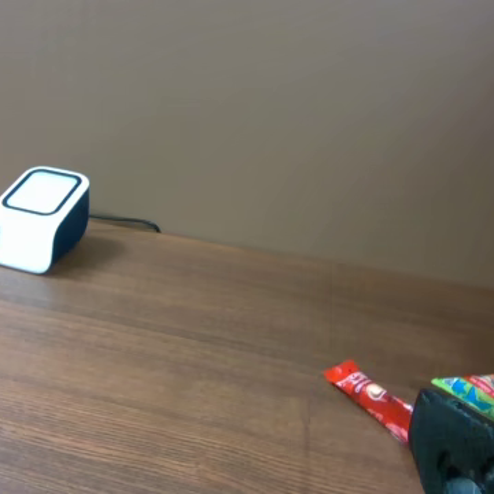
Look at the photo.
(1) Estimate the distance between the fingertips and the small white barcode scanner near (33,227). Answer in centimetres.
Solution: Roughly 42.4 centimeters
